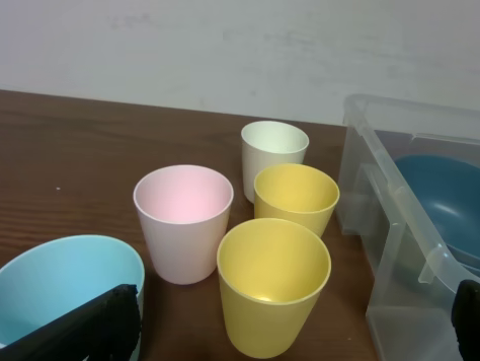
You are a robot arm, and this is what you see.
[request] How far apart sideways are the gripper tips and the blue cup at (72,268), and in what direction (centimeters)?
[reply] For the blue cup at (72,268): 13.9 cm to the left.
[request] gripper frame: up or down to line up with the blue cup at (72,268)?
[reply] In the gripper's frame, the vertical direction toward the blue cup at (72,268) is down.
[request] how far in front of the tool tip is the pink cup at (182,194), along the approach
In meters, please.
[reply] 0.189 m in the pointing direction.
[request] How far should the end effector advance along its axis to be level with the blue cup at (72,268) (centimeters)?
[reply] Roughly 9.2 cm ahead of the tips.
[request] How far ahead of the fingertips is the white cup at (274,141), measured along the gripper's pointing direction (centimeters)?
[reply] 30.1 cm.
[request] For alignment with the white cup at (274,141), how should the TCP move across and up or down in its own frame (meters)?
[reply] To line the gripper up with the white cup at (274,141) in its own frame, it should move 0.018 m to the left and 0.055 m down.
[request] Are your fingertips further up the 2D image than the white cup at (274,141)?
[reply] No.
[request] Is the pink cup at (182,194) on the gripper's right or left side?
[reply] Left.
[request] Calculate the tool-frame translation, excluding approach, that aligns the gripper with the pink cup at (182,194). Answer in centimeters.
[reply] The in-plane displacement from the gripper axis to the pink cup at (182,194) amounts to 9.6 cm to the left and 6.6 cm down.
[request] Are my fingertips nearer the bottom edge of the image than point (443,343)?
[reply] No.
